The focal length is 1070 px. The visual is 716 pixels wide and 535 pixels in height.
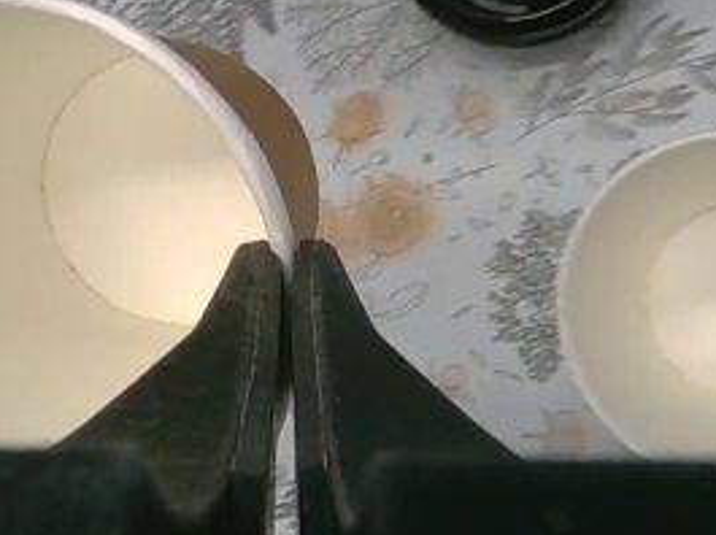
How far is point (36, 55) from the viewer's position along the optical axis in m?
0.17

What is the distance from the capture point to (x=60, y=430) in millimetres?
183

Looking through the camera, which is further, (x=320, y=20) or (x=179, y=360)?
(x=320, y=20)

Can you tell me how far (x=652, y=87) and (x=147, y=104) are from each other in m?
0.22

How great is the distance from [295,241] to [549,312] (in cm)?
24.6

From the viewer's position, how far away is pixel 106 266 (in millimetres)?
208

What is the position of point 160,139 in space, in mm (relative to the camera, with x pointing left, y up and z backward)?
(37, 24, -197)

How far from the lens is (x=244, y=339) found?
0.11 m

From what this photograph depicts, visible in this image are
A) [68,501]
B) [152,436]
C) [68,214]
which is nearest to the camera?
[68,501]

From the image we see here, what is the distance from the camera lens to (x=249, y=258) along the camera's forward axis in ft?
0.45

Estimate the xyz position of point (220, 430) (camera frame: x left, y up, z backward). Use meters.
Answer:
(0.011, -0.013, -0.085)

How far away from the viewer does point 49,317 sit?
0.20 metres

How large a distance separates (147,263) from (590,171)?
0.21 metres

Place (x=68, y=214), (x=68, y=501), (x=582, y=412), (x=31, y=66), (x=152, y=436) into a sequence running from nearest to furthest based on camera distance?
(x=68, y=501), (x=152, y=436), (x=31, y=66), (x=68, y=214), (x=582, y=412)

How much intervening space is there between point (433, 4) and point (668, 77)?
8.4 cm

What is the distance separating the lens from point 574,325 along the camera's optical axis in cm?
28.3

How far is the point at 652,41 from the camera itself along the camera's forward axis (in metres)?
0.36

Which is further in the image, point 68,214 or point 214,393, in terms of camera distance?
point 68,214

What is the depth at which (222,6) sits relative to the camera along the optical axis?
1.381 ft

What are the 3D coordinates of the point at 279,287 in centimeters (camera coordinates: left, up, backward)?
(0.9, -0.2, -12.8)

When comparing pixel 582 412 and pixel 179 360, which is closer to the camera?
pixel 179 360

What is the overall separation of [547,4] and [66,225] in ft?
0.66
